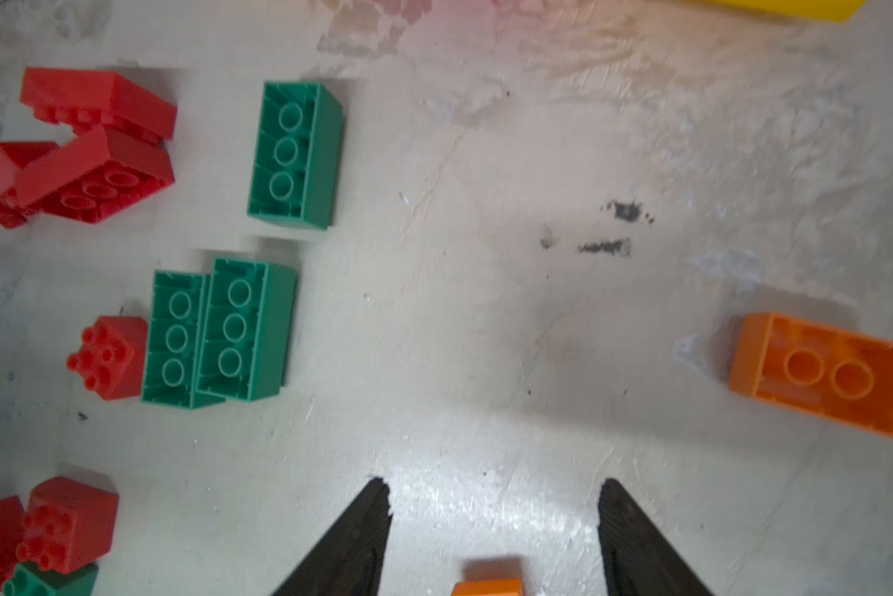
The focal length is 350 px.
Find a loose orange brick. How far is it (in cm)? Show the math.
Pixel: (822, 372)
Opposite edges: (810, 414), (832, 327)
Span in the image = √((832 − 810)² + (414 − 327)²) = 90 px
Actual span ≈ 3.1 cm
Depth = focal length × actual span / span in the image = 350 × 3.1 / 90 = 12.1 cm
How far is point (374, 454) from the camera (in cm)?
17.9
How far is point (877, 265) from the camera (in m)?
0.146
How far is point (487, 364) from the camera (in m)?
0.172
